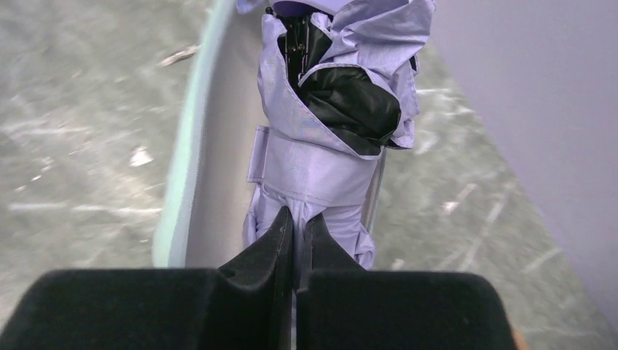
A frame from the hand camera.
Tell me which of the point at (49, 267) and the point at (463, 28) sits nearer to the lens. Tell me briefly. the point at (49, 267)
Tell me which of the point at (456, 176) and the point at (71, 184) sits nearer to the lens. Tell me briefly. the point at (71, 184)
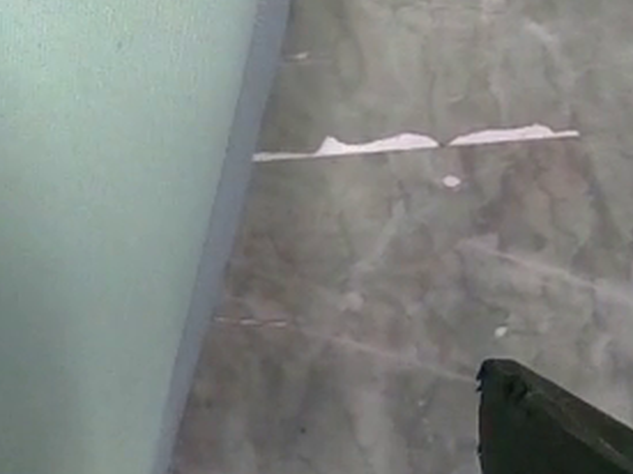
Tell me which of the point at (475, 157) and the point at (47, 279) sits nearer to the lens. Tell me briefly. the point at (47, 279)
